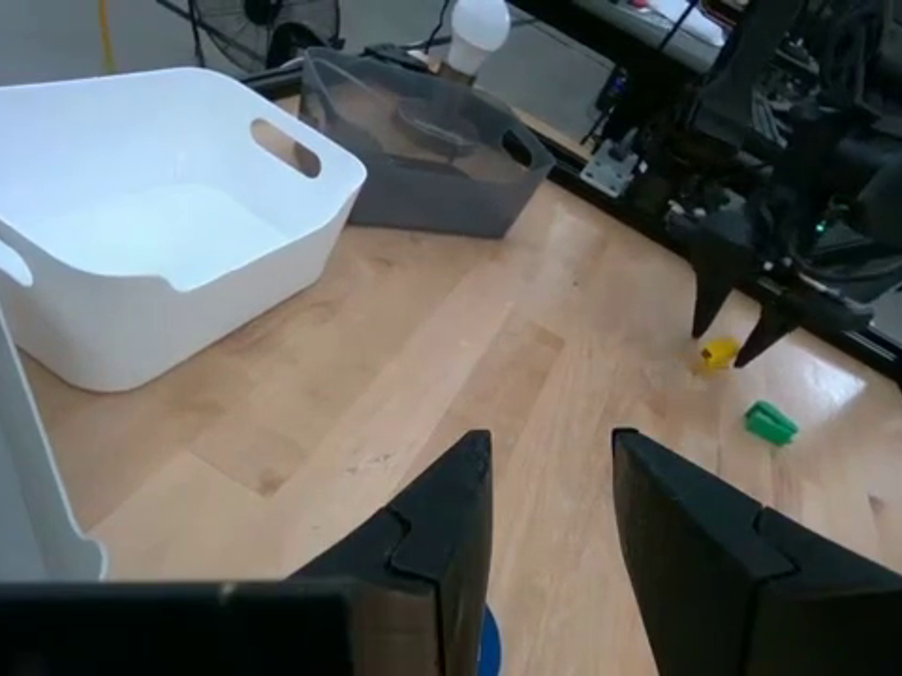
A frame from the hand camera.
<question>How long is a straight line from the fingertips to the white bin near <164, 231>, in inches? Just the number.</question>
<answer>14.0</answer>
